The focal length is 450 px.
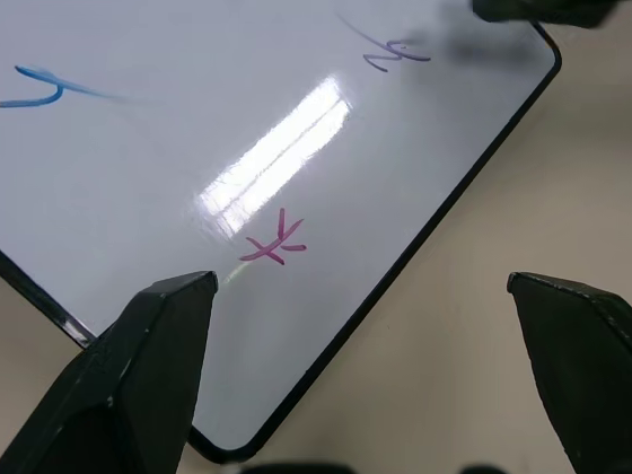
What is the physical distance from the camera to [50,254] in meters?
0.134

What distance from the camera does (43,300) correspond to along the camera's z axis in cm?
13.1

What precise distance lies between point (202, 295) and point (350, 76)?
0.438ft

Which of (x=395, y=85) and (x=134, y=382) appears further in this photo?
(x=395, y=85)

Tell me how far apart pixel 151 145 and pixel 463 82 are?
148 millimetres

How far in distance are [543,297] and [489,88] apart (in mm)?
162

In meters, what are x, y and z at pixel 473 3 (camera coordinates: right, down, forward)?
(0.067, -0.099, 0.188)

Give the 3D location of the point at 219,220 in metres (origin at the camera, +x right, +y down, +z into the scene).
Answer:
(-0.034, -0.006, 0.157)

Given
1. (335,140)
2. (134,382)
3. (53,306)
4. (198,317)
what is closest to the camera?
(134,382)

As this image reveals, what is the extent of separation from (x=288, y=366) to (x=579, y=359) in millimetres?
97

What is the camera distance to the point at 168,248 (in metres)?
0.148

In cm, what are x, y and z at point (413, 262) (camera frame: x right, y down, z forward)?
(4.4, 1.2, 20.2)

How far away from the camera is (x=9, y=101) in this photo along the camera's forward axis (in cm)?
14.4

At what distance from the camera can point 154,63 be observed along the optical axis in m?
0.164

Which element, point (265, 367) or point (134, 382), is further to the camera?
point (265, 367)

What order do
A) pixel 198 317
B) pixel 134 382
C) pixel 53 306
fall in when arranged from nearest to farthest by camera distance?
pixel 134 382
pixel 198 317
pixel 53 306

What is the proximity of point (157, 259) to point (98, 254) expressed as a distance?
0.017m

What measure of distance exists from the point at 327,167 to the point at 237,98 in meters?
0.043

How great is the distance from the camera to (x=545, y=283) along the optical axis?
8.9 centimetres

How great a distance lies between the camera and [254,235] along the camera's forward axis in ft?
0.527

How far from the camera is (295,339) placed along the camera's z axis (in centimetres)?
15.5

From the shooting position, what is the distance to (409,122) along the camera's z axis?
0.199m
